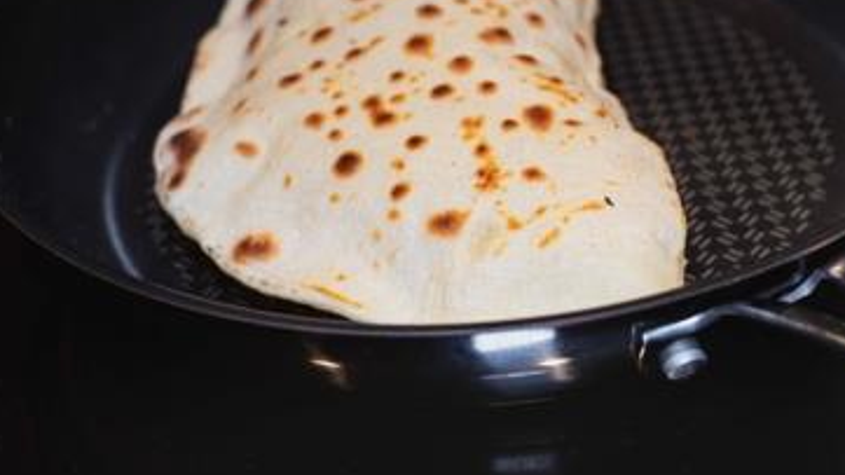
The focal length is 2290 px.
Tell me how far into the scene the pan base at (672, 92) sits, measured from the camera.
637 millimetres
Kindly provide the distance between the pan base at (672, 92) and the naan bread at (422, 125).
86 millimetres
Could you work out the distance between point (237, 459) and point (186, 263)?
74 millimetres
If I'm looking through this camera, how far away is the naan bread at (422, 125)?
583 millimetres
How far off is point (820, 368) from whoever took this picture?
549 millimetres
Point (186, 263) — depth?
594 millimetres
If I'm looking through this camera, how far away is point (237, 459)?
539 millimetres
